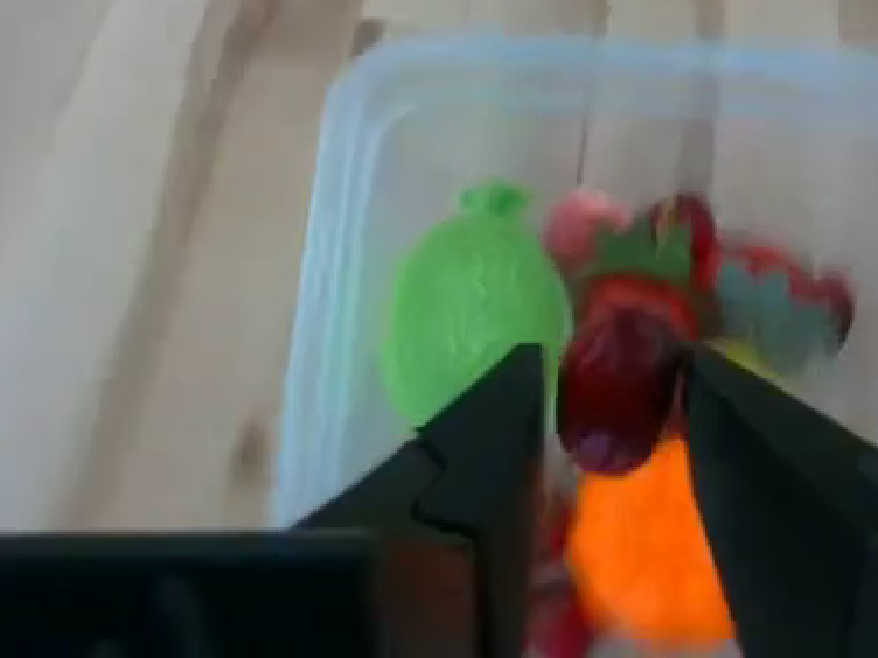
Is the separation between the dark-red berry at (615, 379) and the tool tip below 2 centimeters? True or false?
true
